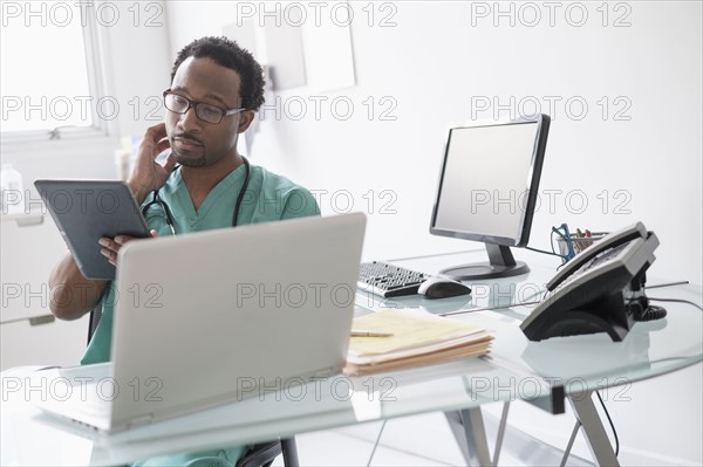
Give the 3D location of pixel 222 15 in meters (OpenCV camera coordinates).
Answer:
(-0.54, -0.90, 3.74)

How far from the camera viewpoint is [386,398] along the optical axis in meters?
1.15

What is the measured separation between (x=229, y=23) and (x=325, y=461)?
5.93ft

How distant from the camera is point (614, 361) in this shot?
4.13 feet

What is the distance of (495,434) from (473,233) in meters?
0.44

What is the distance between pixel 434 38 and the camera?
2682mm

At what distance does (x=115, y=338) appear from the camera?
1.01 m

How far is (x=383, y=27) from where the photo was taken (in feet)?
9.41

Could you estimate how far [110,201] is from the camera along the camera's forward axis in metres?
1.50

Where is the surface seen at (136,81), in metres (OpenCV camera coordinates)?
(-1.01, -0.72, 4.25)

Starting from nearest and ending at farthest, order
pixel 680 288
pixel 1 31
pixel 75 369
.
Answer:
pixel 75 369
pixel 680 288
pixel 1 31

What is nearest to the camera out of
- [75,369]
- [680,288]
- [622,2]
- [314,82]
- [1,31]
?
[75,369]

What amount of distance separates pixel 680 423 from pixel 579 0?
1.04 metres

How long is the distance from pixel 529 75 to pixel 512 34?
125mm

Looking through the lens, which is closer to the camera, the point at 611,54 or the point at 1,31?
the point at 611,54

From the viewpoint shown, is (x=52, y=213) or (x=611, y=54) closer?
(x=52, y=213)

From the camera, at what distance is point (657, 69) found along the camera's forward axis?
2053 millimetres

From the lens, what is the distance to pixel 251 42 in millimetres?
3541

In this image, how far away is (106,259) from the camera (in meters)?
1.64

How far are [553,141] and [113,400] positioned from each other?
1.61 metres

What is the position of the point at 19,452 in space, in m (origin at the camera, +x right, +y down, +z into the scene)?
(-0.43, 0.28, 1.17)

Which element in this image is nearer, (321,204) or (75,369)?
(75,369)

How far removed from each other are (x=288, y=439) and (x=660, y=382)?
108cm
